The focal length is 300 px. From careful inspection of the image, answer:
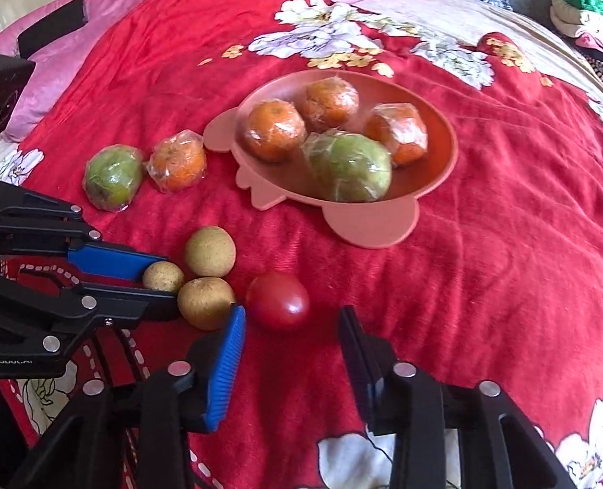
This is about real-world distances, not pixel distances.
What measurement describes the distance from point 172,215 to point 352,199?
0.352 ft

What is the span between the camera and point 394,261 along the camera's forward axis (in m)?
0.132

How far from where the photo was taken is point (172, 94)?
245 mm

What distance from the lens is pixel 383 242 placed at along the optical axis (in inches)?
5.25

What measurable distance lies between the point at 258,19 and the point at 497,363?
51.3cm

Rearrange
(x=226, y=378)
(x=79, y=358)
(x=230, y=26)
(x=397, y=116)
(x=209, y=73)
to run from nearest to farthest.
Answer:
(x=226, y=378)
(x=79, y=358)
(x=397, y=116)
(x=209, y=73)
(x=230, y=26)

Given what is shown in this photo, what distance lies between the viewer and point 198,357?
0.275 feet

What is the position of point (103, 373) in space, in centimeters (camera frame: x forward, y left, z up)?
(11.4, 9.9, -6.6)

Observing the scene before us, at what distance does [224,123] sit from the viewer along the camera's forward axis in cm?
19.5

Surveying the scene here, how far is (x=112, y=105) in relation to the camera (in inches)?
10.62

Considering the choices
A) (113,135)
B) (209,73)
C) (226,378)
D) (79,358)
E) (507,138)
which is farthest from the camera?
(209,73)

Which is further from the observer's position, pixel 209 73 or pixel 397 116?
pixel 209 73

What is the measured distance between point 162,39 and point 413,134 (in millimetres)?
393

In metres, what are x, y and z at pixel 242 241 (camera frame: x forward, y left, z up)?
(0.151, 0.031, 0.001)

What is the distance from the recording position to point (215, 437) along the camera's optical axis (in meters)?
0.102

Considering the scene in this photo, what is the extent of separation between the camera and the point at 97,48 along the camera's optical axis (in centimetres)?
27.9

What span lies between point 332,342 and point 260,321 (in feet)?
0.107

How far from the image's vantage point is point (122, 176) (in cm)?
16.9

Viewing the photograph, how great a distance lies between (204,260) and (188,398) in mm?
80

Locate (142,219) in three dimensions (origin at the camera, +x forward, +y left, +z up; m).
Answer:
(0.169, 0.102, 0.016)

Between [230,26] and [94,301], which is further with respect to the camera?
[230,26]

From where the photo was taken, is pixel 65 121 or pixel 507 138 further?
pixel 65 121

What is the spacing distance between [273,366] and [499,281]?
109 mm
